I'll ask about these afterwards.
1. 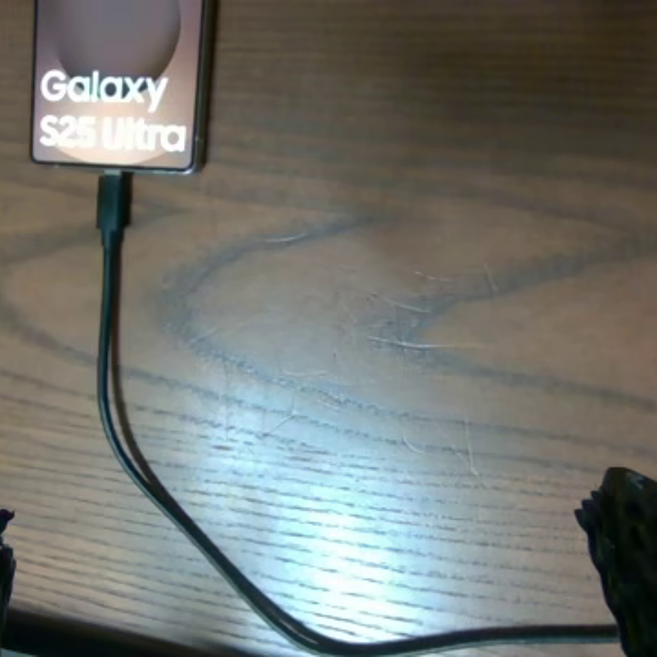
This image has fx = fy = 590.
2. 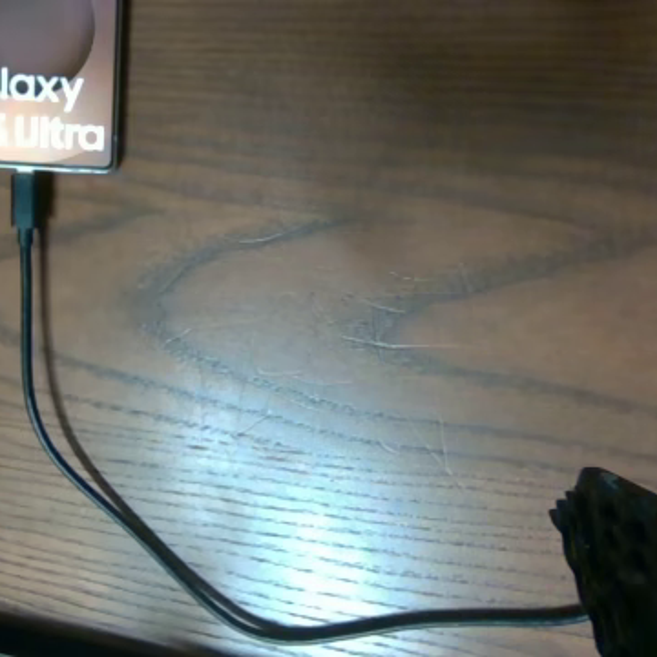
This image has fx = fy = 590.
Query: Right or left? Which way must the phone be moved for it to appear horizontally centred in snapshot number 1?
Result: right
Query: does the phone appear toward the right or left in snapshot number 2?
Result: left
